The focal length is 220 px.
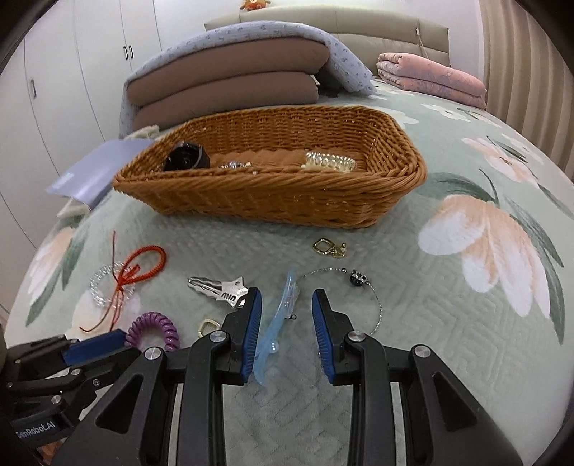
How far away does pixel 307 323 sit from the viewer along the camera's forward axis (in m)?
0.126

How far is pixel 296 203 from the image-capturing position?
15.4cm

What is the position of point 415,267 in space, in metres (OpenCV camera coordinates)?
(0.095, 0.021, 0.142)

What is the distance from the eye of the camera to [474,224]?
16.1 centimetres

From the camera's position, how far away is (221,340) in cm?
7.5

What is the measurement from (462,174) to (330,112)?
205 mm

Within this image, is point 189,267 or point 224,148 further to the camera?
point 224,148

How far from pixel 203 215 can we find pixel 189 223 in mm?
16

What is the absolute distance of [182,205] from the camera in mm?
190

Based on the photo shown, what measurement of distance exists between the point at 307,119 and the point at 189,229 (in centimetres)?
19.6

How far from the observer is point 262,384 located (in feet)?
0.334

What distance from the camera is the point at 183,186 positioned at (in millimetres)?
142

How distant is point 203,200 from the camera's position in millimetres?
174

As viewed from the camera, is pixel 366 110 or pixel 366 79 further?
pixel 366 79

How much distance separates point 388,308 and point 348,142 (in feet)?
0.686

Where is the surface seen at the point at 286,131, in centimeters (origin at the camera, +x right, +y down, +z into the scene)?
(0.0, -14.1, 26.4)

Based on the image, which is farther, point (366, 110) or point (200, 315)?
point (366, 110)
